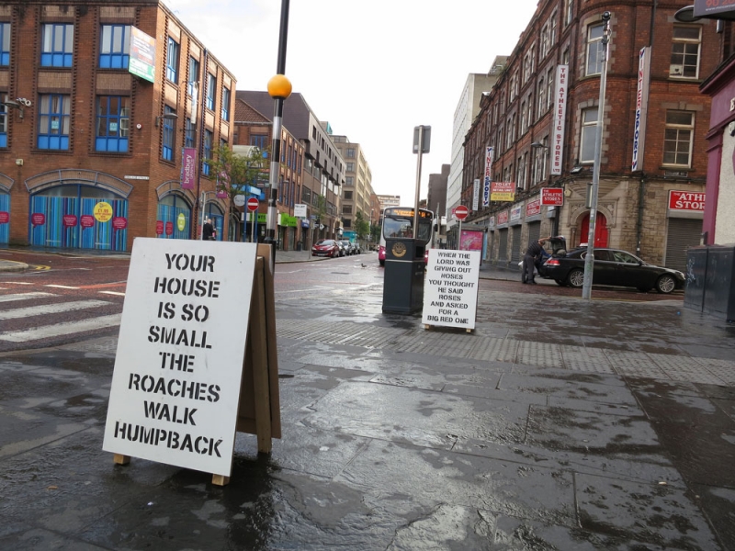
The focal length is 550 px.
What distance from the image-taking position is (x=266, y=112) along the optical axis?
2491 inches

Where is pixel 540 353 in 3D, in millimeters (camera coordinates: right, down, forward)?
(2099, 941, 6652)

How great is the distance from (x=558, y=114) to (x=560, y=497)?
26152 mm

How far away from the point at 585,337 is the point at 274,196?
5107 mm

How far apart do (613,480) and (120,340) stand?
2829mm

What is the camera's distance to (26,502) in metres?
2.53

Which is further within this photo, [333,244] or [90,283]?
[333,244]

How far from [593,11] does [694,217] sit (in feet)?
33.7

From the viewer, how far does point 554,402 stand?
4.46m

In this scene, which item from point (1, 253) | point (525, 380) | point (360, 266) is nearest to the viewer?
point (525, 380)

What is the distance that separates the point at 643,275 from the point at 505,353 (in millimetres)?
14643

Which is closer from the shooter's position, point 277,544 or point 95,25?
point 277,544

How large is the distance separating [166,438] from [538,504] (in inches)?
76.0

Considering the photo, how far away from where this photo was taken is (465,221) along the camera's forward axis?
2467 inches

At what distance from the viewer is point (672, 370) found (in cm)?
593

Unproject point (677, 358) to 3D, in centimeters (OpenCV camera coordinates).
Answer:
(376, 101, 666)

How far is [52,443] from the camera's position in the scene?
3.21m

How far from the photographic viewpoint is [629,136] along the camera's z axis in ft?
80.0

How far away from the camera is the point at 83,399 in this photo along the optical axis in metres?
4.02

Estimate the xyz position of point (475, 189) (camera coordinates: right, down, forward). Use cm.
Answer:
(980, -780, 4981)

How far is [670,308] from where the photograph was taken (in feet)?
42.9

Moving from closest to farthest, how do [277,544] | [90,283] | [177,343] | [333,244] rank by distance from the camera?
1. [277,544]
2. [177,343]
3. [90,283]
4. [333,244]

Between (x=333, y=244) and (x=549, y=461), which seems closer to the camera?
(x=549, y=461)
